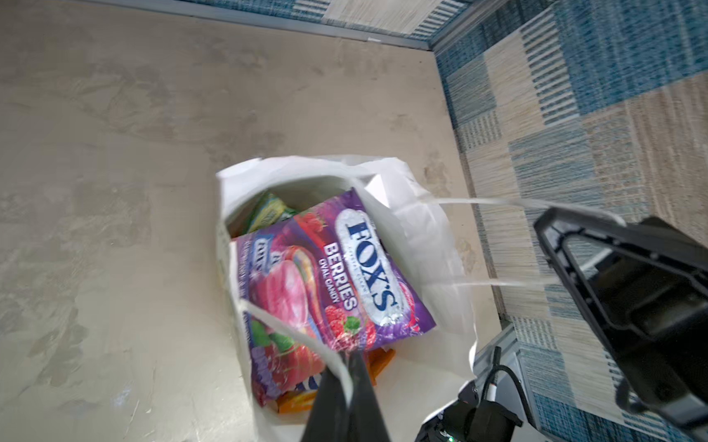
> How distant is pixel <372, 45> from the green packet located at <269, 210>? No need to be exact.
0.51 m
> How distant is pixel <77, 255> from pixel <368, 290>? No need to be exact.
0.34 m
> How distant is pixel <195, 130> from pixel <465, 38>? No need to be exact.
0.68 m
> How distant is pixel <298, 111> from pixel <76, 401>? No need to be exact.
0.46 m
